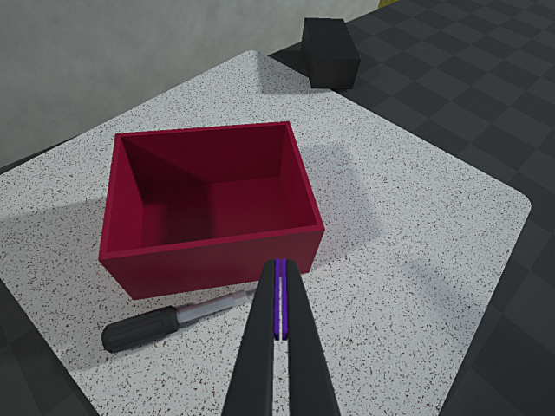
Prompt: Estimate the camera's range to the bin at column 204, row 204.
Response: 29.9 centimetres.

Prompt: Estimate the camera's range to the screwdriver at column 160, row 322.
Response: 21.8 centimetres.

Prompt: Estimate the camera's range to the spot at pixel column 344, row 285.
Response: 26.5 centimetres.

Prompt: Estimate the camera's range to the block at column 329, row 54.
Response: 39.5 centimetres.

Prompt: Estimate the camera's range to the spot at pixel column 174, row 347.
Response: 22.8 centimetres.

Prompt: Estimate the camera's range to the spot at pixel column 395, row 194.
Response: 32.7 centimetres.

